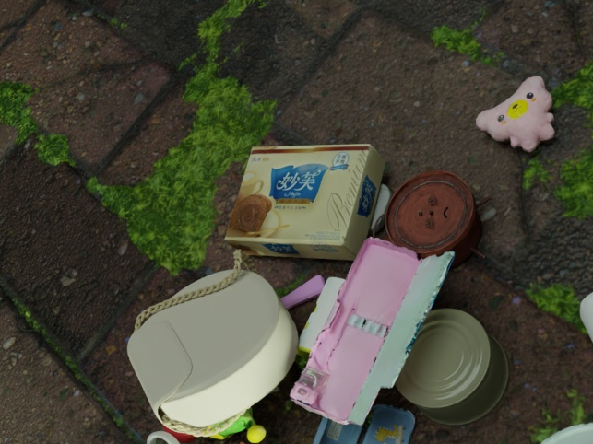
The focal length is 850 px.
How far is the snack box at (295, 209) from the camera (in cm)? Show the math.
Opposite edges: (233, 206), (384, 207)
True span ≈ 21.2 cm
Span in pixels = sqrt((384 - 233)^2 + (207 - 206)^2) = 151 px
Depth = focal length * true span / span in pixels = 850 * 21.2 / 151 = 119.3 cm
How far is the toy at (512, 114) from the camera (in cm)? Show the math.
Opposite edges: (479, 129), (544, 81)
True span ≈ 10.6 cm
Span in pixels = sqrt((544 - 479)^2 + (129 - 81)^2) = 81 px
Depth = focal length * true span / span in pixels = 850 * 10.6 / 81 = 111.2 cm
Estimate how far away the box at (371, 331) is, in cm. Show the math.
Opposite edges: (402, 248), (320, 416)
True span ≈ 22.2 cm
Span in pixels = sqrt((402 - 320)^2 + (416 - 248)^2) = 187 px
Depth = focal length * true span / span in pixels = 850 * 22.2 / 187 = 100.9 cm
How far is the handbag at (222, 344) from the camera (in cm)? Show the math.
Opposite edges: (147, 399), (286, 308)
True span ≈ 21.4 cm
Span in pixels = sqrt((286 - 147)^2 + (399 - 308)^2) = 166 px
Depth = focal length * true span / span in pixels = 850 * 21.4 / 166 = 109.6 cm
